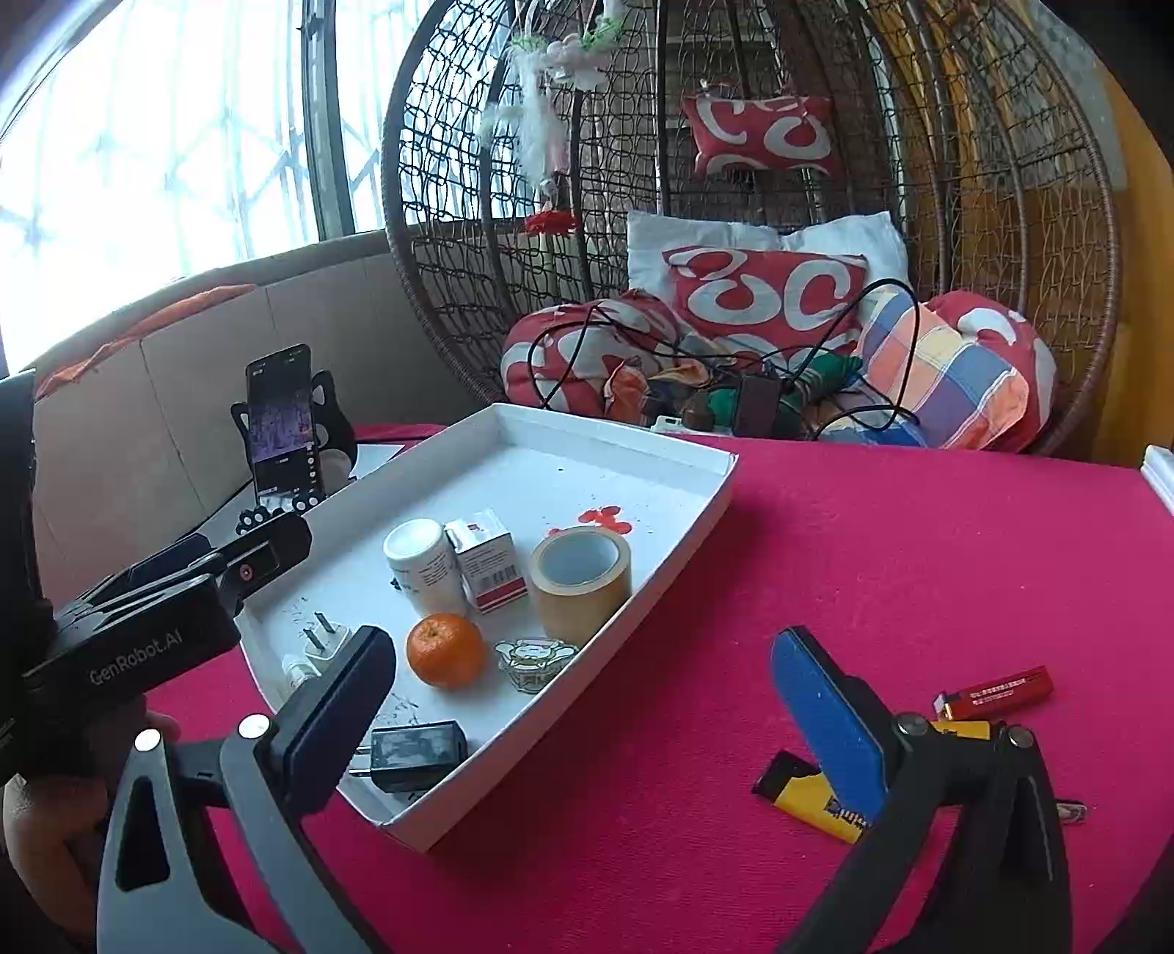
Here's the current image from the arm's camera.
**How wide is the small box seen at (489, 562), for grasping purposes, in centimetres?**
3.3

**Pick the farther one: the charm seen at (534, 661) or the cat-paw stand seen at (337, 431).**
cat-paw stand

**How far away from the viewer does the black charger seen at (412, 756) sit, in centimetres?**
16.2

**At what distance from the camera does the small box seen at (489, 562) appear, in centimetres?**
24.4

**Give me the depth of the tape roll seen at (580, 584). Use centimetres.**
20.6

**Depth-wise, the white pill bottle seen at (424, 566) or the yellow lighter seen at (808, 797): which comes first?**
yellow lighter

